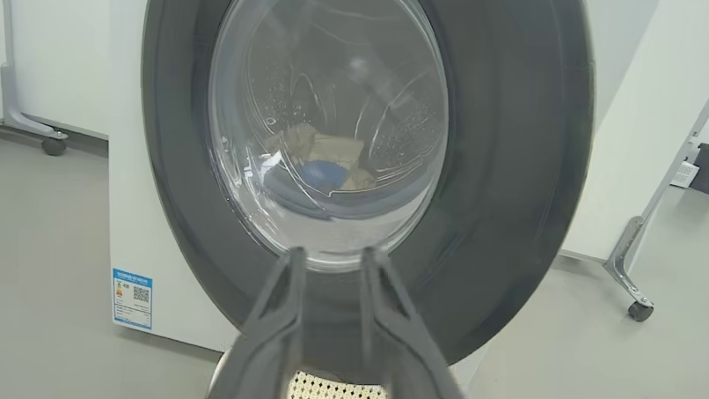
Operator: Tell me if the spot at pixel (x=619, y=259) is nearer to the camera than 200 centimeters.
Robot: Yes.
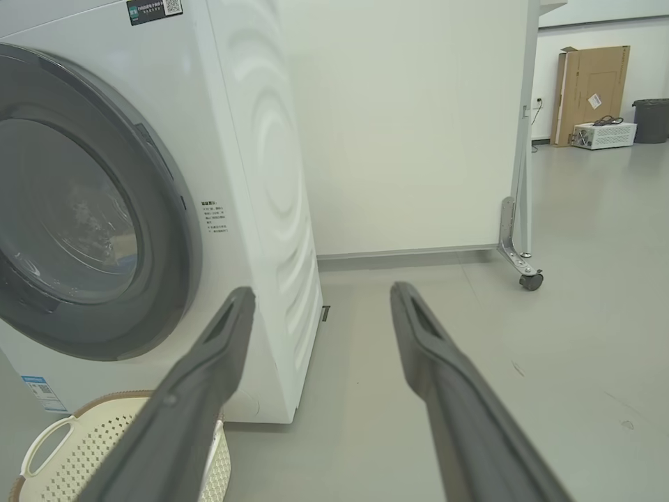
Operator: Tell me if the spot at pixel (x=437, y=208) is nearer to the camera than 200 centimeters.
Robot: Yes.
